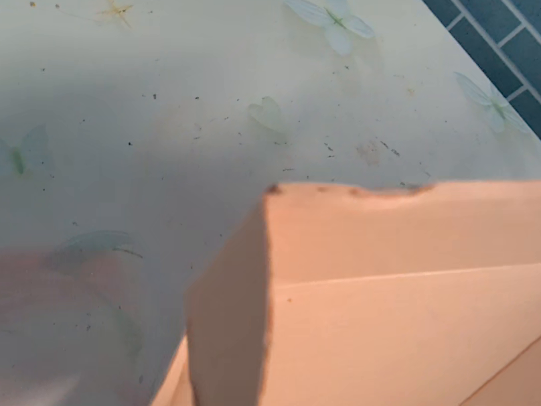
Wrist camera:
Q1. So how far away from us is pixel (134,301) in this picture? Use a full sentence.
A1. Pixel (134,301) sits 23.0 cm from the camera.

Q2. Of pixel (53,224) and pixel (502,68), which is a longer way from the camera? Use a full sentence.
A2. Given pixel (53,224) and pixel (502,68), the farther one from the lens is pixel (502,68).

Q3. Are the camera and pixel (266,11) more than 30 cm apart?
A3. yes

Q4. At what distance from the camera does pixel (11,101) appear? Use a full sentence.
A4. From the look of it, pixel (11,101) is 23.8 cm from the camera.

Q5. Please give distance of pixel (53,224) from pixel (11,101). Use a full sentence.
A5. The real-world distance between pixel (53,224) and pixel (11,101) is approximately 7.6 cm.

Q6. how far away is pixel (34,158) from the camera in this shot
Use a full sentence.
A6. The estimated depth of pixel (34,158) from the camera is 23.2 cm.

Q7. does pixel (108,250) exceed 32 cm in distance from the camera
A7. no

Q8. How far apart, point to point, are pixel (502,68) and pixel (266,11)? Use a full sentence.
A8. Pixel (266,11) lies at a distance from pixel (502,68) of about 42.2 cm.

